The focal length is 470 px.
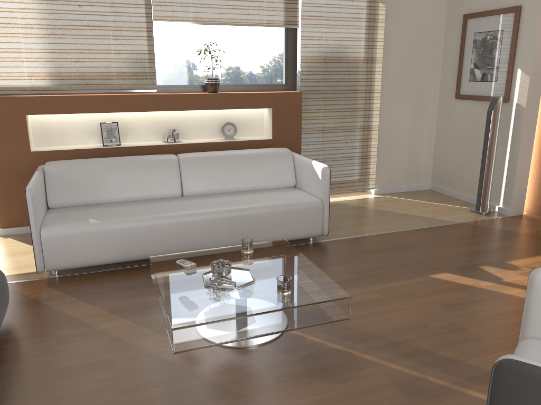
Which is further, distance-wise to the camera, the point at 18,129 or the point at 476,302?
the point at 18,129

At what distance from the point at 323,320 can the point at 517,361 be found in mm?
1190

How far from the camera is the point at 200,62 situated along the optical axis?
4431 mm

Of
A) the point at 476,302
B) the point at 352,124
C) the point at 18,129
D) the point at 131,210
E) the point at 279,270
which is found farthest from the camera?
the point at 352,124

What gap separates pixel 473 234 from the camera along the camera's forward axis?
4.16 m

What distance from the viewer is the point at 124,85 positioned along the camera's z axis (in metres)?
4.29

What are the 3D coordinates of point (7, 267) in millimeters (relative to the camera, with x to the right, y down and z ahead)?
(-1947, 483, 3470)

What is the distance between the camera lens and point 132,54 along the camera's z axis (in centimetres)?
424

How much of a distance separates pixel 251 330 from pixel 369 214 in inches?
110

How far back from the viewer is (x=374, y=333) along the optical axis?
2588 millimetres

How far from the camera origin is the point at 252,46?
4.86 m

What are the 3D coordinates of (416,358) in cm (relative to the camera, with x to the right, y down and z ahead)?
(73, 79, 235)

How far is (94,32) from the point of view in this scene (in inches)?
161

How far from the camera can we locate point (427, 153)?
18.6ft

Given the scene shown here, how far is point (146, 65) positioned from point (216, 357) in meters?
2.95

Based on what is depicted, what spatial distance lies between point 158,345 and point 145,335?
14 cm

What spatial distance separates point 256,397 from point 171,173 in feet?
7.62

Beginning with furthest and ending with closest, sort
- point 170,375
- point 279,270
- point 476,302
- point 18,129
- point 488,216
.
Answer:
point 488,216, point 18,129, point 476,302, point 279,270, point 170,375

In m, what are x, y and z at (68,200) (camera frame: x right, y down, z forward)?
(-1.59, -0.01, 3.68)

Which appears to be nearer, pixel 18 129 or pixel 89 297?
pixel 89 297

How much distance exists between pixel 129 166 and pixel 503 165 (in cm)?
362

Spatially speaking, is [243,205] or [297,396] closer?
[297,396]

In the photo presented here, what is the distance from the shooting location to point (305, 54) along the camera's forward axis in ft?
15.8
